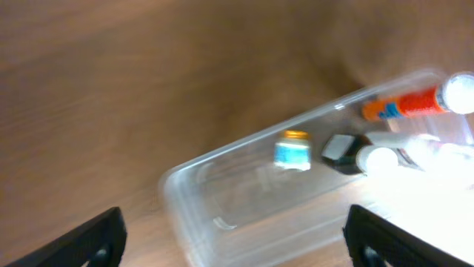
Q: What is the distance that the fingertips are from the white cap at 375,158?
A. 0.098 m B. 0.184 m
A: B
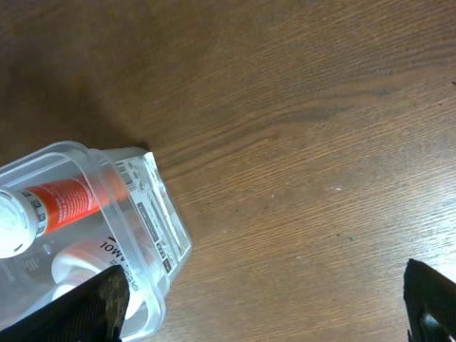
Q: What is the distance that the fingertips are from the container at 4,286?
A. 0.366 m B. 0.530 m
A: A
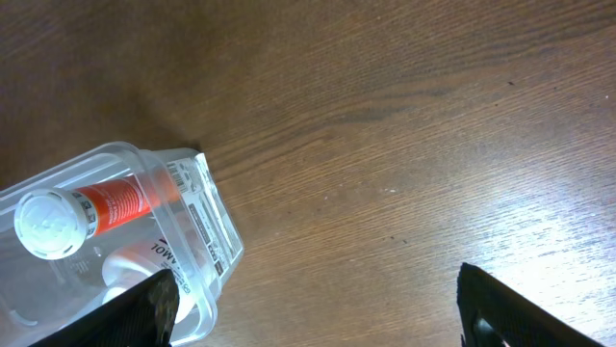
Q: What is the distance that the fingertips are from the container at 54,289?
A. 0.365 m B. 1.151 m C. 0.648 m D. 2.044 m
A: A
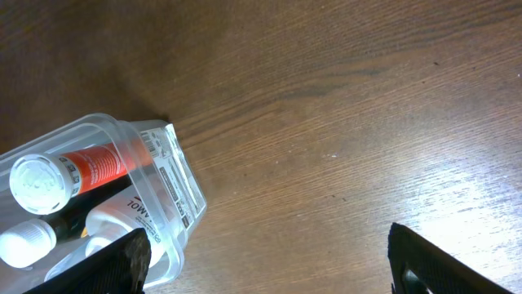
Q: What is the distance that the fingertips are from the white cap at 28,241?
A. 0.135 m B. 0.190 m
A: B
